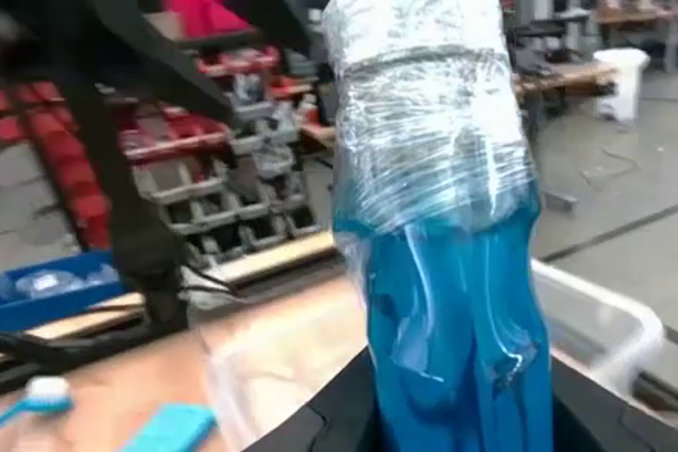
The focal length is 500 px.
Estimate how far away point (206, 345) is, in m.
0.634
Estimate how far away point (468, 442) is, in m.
0.079
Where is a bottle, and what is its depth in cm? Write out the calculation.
Location: (435, 199)
Endpoints: (356, 280), (528, 269)
Size in pixels = √((528 - 356)² + (280 - 269)²) = 172 px
True size ≈ 3.0 cm
Depth = focal length · true size / size in pixels = 500 · 3.0 / 172 = 8.7 cm
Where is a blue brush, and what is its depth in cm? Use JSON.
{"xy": [46, 399], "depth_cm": 53.5}
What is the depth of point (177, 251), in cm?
63.5
